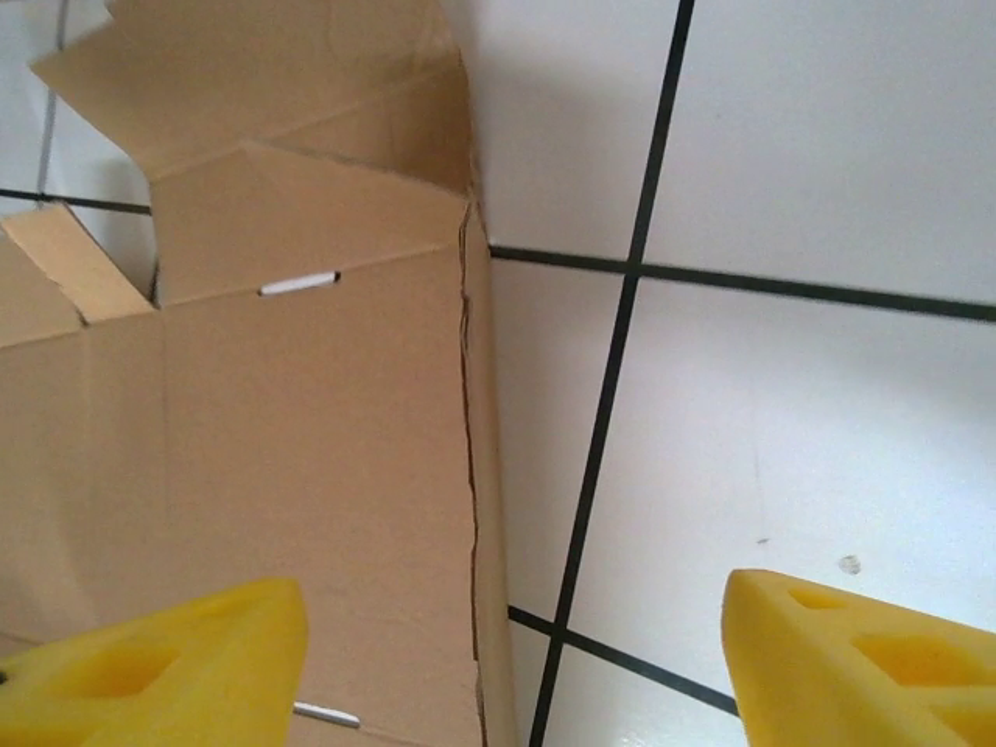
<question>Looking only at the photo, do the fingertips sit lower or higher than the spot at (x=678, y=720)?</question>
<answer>higher</answer>
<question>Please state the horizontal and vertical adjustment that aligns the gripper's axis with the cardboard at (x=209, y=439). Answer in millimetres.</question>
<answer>left by 114mm, then down by 53mm</answer>
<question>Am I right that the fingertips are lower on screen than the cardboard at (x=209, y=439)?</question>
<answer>yes</answer>
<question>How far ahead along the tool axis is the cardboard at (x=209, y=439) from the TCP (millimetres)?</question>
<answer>around 133mm</answer>
